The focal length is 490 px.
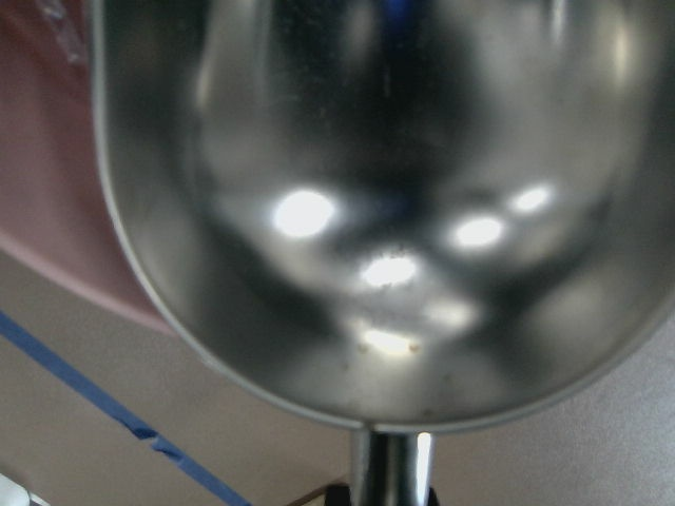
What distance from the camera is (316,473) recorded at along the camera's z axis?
0.863 ft

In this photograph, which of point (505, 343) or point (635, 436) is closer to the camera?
point (505, 343)

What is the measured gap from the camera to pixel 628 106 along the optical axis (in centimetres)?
11.1

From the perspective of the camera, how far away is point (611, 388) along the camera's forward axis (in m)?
0.245

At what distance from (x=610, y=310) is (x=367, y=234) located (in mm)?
55

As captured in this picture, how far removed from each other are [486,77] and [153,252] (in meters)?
0.084

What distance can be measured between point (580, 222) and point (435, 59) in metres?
0.050

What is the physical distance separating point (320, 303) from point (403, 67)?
0.057 meters

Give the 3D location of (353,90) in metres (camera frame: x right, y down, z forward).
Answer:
(0.003, -0.037, 0.111)

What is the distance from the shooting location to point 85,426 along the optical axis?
238mm

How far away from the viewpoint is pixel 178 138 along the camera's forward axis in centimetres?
10.9

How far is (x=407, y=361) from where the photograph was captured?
104 mm

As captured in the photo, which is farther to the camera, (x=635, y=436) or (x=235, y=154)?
(x=635, y=436)

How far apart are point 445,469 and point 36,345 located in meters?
0.214

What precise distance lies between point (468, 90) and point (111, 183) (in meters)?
0.082

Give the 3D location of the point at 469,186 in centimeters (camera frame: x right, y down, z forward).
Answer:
(3.1, -1.6, 11.6)

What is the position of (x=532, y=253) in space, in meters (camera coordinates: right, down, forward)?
(0.045, 0.000, 0.114)

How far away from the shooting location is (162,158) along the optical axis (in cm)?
10.8

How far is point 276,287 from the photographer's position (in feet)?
0.362

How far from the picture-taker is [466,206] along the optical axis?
11.6 centimetres

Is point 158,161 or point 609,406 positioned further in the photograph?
point 609,406
